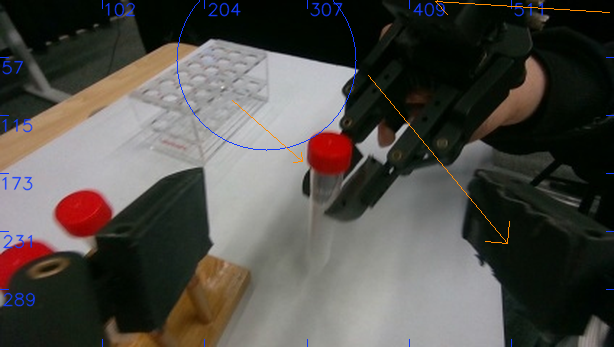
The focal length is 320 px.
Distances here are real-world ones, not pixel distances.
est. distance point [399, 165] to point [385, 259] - 15 centimetres
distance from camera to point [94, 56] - 184 centimetres
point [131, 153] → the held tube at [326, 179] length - 30 centimetres
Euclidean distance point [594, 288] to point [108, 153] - 42 centimetres
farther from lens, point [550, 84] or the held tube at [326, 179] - point [550, 84]
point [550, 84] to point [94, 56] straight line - 225 centimetres
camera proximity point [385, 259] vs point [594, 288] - point [594, 288]
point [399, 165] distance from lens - 16 centimetres
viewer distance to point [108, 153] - 36 centimetres
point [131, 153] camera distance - 36 centimetres
